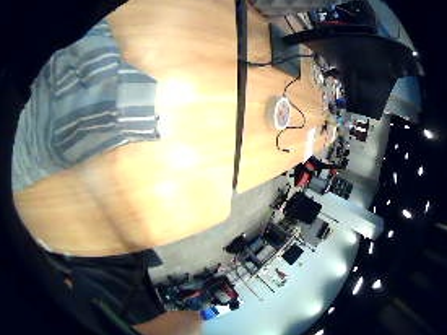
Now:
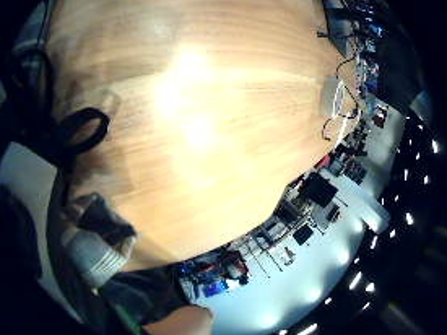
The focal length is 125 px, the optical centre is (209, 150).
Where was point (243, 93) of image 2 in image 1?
[188, 114]
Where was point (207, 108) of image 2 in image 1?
[165, 122]
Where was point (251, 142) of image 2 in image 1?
[201, 148]
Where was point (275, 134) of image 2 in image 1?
[221, 143]
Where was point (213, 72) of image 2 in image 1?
[169, 102]
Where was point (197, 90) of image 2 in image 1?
[159, 112]
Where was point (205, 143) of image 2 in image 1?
[166, 146]
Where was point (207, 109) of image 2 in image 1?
[165, 123]
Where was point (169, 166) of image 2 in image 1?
[142, 160]
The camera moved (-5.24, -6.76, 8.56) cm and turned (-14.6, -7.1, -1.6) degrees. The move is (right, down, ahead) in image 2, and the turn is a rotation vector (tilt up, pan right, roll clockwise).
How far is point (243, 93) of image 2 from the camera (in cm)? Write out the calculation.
In image 1: (188, 114)
Lens distortion: small
Without the rotation = (188, 114) rotated by (14.6, 7.1, 1.6) degrees = (204, 76)
Parallax in x = 204 - 243 = -39 px
Pixels from centre = 204 - 209 = -5 px
Depth = (focal length × move right - pixels from centre × move ahead) / parallax = (125 × (-5.24) - (-5) × 8.56) / (-39) = (-655 - (-42.8)) / (-39) = -612.2 / (-39) = 15.7 cm
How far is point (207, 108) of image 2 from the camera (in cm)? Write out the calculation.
In image 1: (165, 122)
Lens distortion: small
Without the rotation = (165, 122) rotated by (14.6, 7.1, 1.6) degrees = (180, 86)
Parallax in x = 180 - 207 = -27 px
Pixels from centre = 180 - 209 = -29 px
Depth = (focal length × move right - pixels from centre × move ahead) / parallax = (125 × (-5.24) - (-29) × 8.56) / (-27) = (-655 - (-248.24)) / (-27) = -406.76 / (-27) = 15.1 cm
